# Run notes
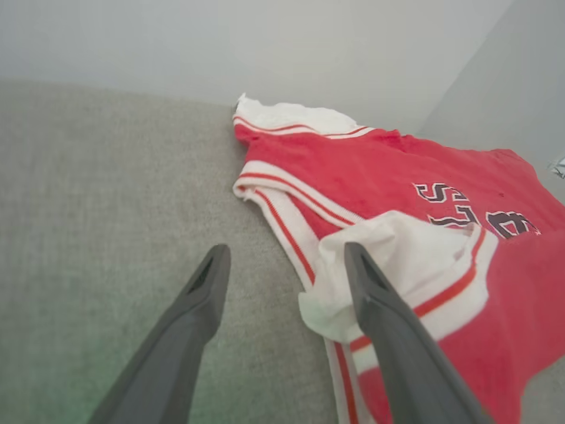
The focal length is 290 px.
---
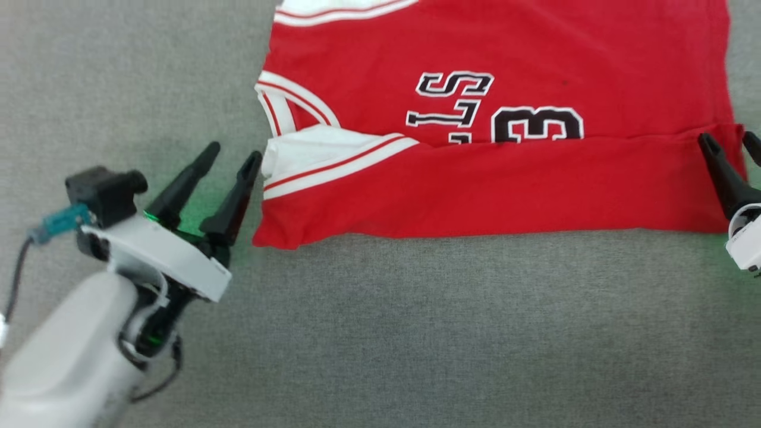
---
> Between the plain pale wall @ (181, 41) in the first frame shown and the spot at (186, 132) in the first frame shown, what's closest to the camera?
For the plain pale wall @ (181, 41) in the first frame shown versus the spot at (186, 132) in the first frame shown, closer to the camera is the spot at (186, 132) in the first frame shown.
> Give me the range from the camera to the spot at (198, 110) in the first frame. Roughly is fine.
The range from the camera to the spot at (198, 110) in the first frame is 26 centimeters.
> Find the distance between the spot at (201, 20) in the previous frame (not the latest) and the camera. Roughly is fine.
The camera is separated from the spot at (201, 20) in the previous frame (not the latest) by 35 centimeters.
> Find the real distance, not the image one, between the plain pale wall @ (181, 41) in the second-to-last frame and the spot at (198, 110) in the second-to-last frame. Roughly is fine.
The straight-line distance between the plain pale wall @ (181, 41) in the second-to-last frame and the spot at (198, 110) in the second-to-last frame is 18 centimeters.
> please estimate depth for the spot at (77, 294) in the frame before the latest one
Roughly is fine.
The camera is separated from the spot at (77, 294) in the frame before the latest one by 12 centimeters.
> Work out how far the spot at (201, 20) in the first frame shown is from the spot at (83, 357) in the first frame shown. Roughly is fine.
Measured in 3D, the distance from the spot at (201, 20) in the first frame shown to the spot at (83, 357) in the first frame shown is 38 centimeters.
